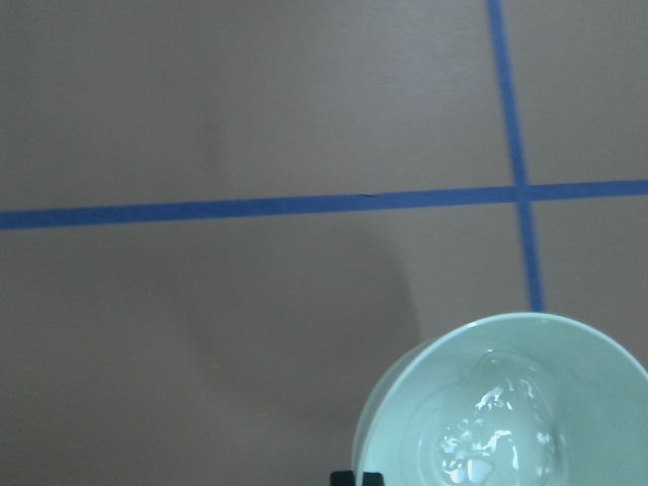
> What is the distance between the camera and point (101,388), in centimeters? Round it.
About 26 centimeters from the camera.
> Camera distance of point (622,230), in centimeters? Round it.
Roughly 30 centimeters from the viewpoint.
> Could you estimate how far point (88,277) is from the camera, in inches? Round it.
It's about 10 inches away.
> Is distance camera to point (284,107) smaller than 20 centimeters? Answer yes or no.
No
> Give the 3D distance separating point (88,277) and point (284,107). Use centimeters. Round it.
Around 15 centimeters, point to point.
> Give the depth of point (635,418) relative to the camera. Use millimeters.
It's 188 millimeters away.
